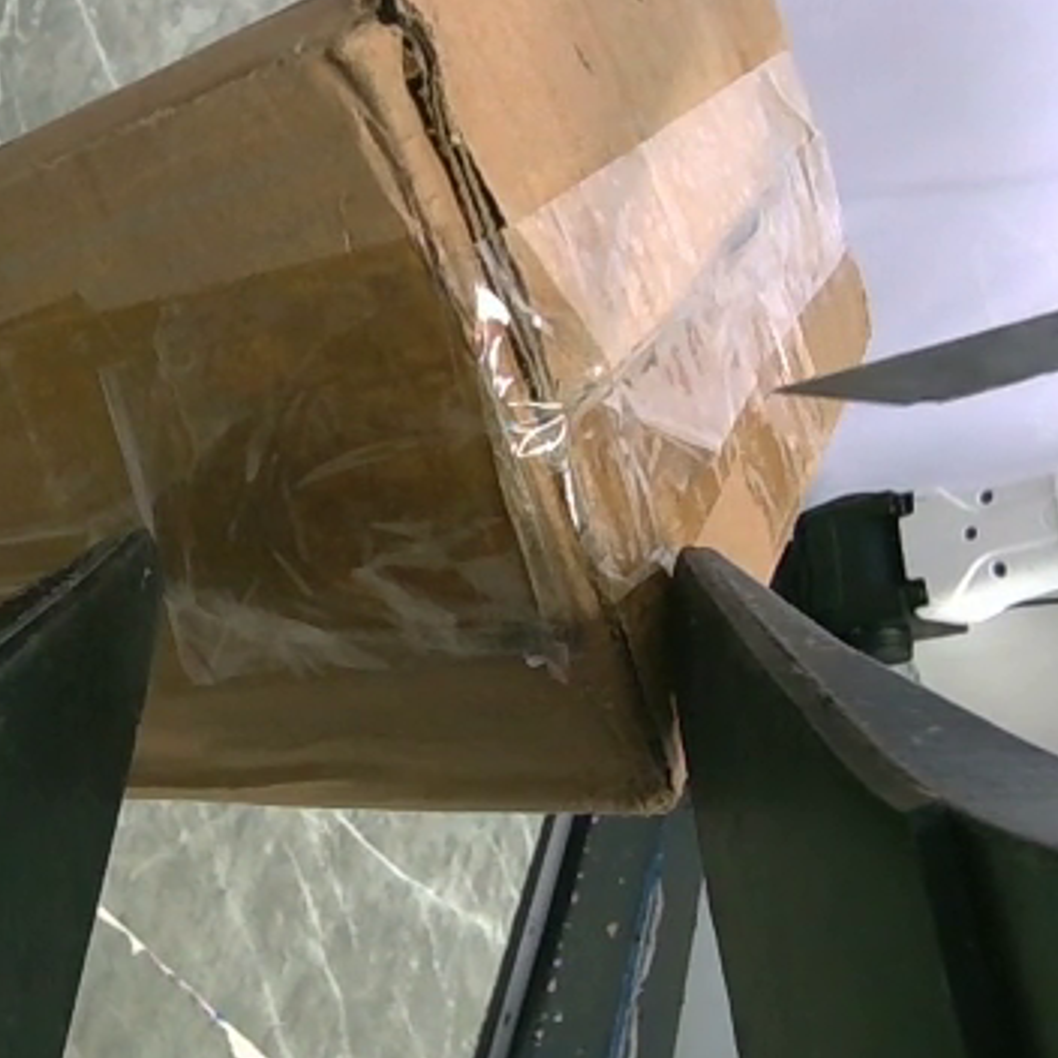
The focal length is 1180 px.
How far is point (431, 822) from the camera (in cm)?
45.5
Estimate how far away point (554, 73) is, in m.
0.140
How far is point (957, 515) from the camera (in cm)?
58.1
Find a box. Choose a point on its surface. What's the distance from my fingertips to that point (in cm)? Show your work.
Where the fingertips would meet: pixel (406, 568), depth: about 14.9 cm
Box: pixel (413, 302), depth: about 11.5 cm
Ahead = object depth - fingertip depth = 11.5 - 14.9 = -3.4 cm
Right of the fingertips: about 0.2 cm
Down from the fingertips: about -3.0 cm
Straight-line distance = sqrt(ahead^2 + right^2 + down^2) = sqrt((-3.4)^2 + 0.2^2 + (-3.0)^2) = 4.5 cm
